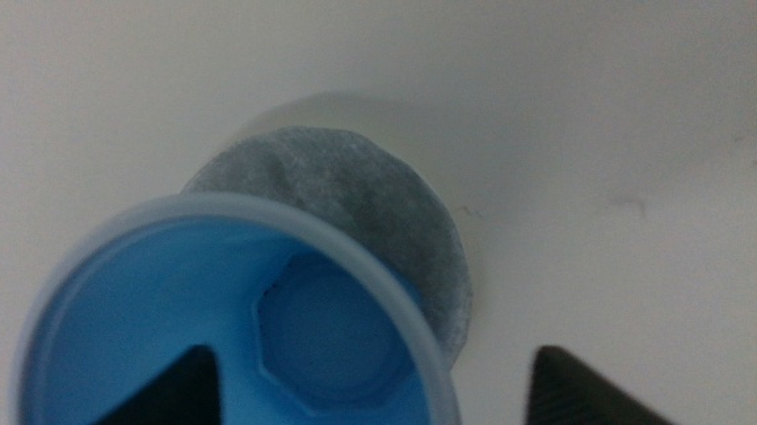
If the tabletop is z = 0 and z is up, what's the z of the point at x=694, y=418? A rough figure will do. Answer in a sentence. Its height is 0 centimetres.
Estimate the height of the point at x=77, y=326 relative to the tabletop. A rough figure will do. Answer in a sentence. It's 4 centimetres up.
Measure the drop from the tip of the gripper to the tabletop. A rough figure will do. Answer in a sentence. The drop is 6 centimetres.
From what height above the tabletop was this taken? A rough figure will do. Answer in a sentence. The camera is at 17 centimetres.
